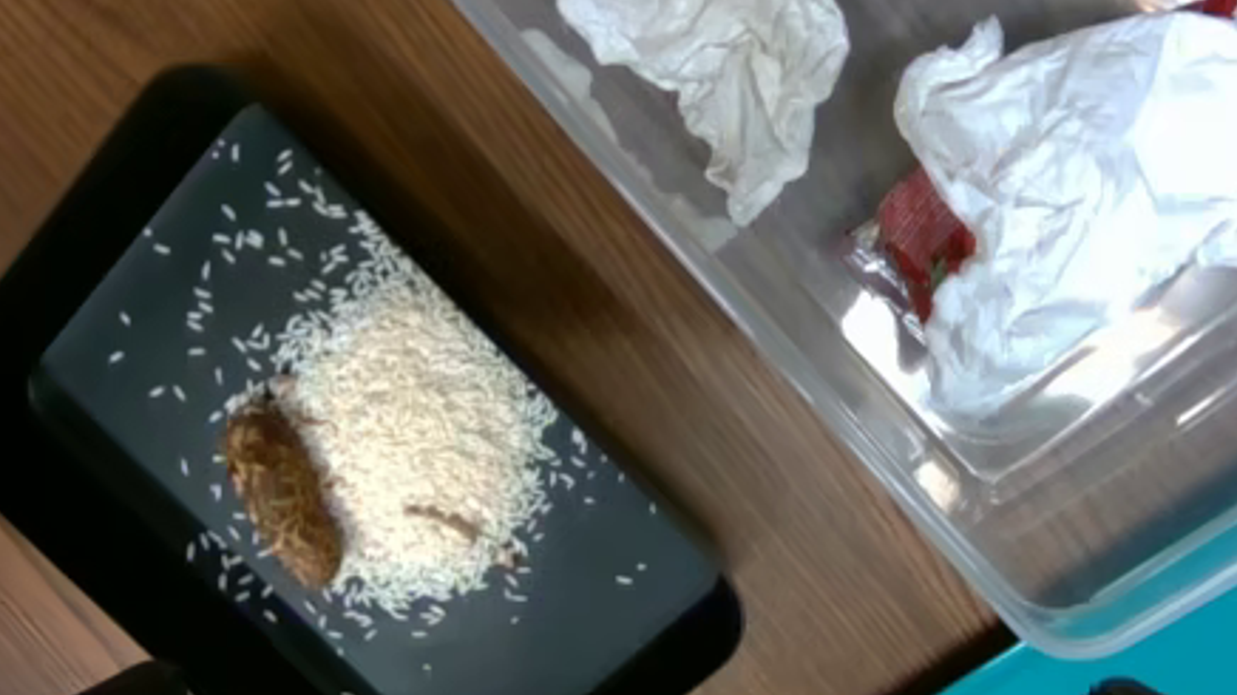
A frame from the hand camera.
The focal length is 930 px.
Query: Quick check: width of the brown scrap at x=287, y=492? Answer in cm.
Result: about 3.0 cm
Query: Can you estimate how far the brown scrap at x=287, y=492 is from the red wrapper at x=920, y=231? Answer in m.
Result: about 0.242 m
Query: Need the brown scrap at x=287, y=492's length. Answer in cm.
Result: about 7.2 cm
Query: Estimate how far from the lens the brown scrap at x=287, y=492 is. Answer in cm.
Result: about 34.5 cm
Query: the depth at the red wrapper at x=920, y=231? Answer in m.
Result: about 0.276 m
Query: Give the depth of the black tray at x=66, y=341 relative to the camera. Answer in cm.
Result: about 35.9 cm
